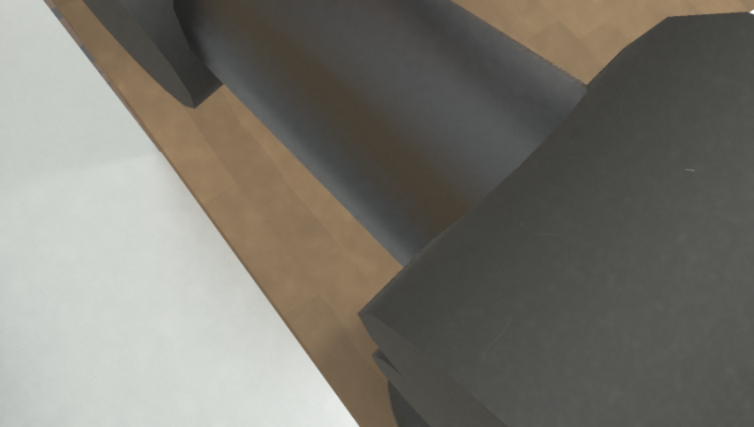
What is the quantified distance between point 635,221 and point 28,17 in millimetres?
1311

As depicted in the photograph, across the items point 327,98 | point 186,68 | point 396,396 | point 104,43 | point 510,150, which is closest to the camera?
point 510,150

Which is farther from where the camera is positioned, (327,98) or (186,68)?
(186,68)

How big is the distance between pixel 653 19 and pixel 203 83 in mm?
322

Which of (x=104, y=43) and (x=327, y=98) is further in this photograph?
(x=104, y=43)

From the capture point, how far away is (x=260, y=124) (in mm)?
454

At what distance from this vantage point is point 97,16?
358 mm

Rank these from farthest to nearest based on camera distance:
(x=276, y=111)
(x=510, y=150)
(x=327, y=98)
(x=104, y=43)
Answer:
1. (x=104, y=43)
2. (x=276, y=111)
3. (x=327, y=98)
4. (x=510, y=150)

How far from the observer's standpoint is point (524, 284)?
14.3cm

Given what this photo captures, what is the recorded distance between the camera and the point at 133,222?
3.645ft

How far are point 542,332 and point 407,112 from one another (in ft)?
0.269

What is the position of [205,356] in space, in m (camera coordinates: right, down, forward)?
(-0.256, 0.214, 1.050)

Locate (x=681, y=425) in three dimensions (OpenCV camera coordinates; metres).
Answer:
(0.056, 0.039, 0.128)

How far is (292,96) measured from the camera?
9.01 inches

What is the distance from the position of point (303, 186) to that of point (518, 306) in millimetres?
312

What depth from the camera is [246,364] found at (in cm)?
104.6

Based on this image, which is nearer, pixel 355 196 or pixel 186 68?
pixel 355 196

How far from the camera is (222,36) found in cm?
25.8

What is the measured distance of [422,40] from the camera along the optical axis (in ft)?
0.675

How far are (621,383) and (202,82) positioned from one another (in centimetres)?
23.9

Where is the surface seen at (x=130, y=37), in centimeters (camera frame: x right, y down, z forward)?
(-11.5, -8.2, 32.5)

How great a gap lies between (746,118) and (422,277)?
7.7cm

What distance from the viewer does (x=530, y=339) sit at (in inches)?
5.34
